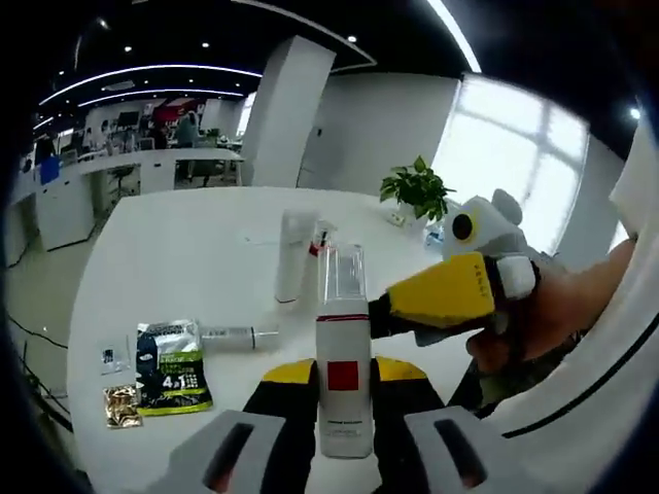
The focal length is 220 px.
Query: Can you tell how far pixel 205,144 is from the camera? (in metres)
Result: 2.72 metres
Query: Guess how far pixel 404,237 is from the lens. (in metres)
Result: 0.97 metres
Query: I want the one farther from the camera, pixel 274,126 or pixel 348,105.
Result: pixel 348,105
Query: Is the gap between the camera and pixel 431,166 smaller than 5 metres?
Result: yes
Query: I'm checking: pixel 422,155 further than 3.9 metres from the camera?
Result: no
